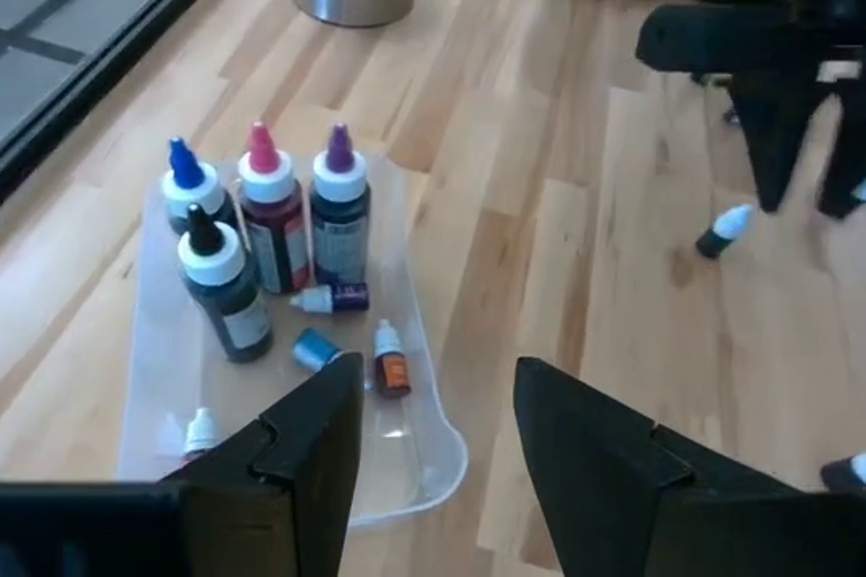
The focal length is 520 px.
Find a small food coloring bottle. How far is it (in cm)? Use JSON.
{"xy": [192, 187], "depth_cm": 25.5}
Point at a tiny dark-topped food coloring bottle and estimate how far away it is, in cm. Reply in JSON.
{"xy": [210, 249], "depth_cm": 23.7}
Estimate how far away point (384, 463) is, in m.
0.29
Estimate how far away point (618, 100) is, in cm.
49.2
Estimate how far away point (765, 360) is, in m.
0.35
